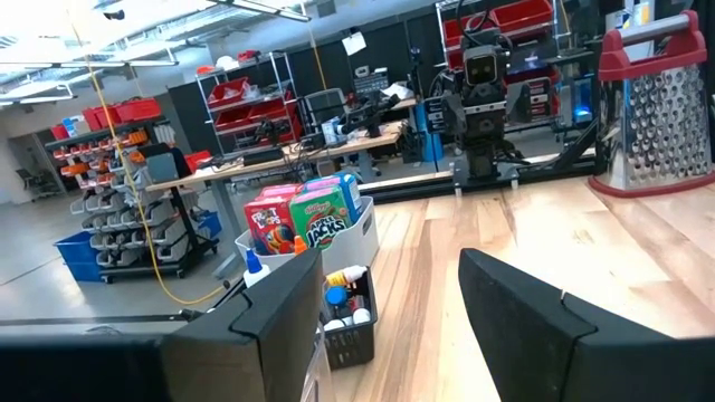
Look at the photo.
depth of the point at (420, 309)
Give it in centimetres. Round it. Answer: 41
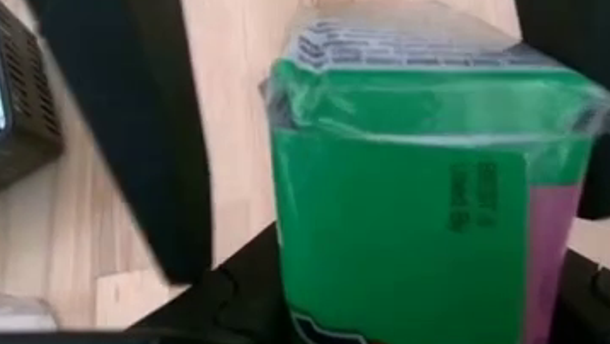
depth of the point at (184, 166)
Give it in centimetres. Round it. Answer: 7
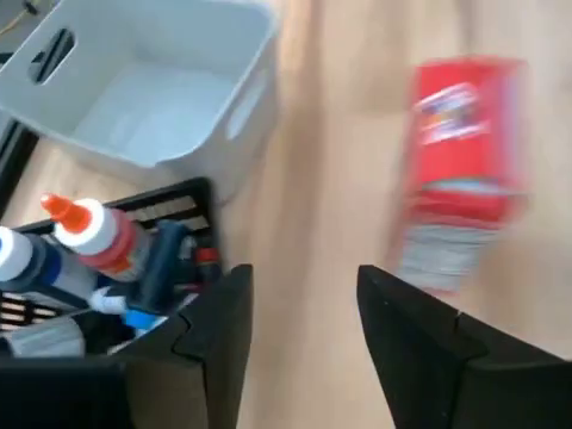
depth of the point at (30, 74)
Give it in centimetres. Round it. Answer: 32
